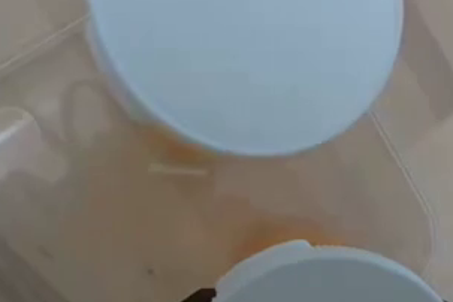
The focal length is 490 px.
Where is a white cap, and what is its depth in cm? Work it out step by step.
Location: (245, 41)
Edge pixels: (96, 53), (395, 53)
Span in pixels = 395 - 96 = 299 px
Physical span ≈ 4.1 cm
Depth = focal length · physical span / span in pixels = 490 · 4.1 / 299 = 6.7 cm
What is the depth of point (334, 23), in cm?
6.6
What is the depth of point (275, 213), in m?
0.143
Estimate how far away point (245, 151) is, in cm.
6.4
